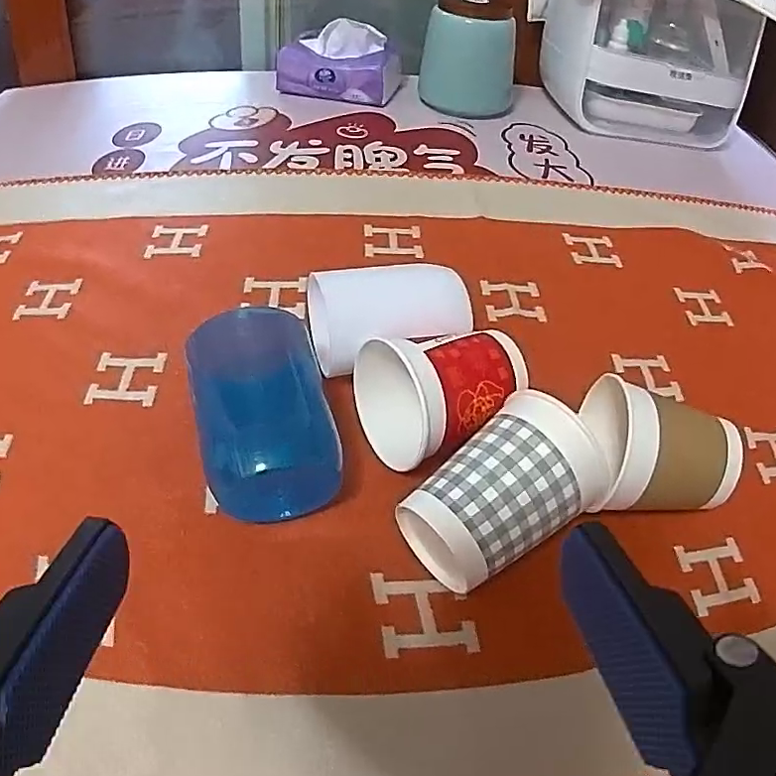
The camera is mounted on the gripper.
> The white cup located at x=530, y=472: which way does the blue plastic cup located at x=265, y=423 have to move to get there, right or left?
Right
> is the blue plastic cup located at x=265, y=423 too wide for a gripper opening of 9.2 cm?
No
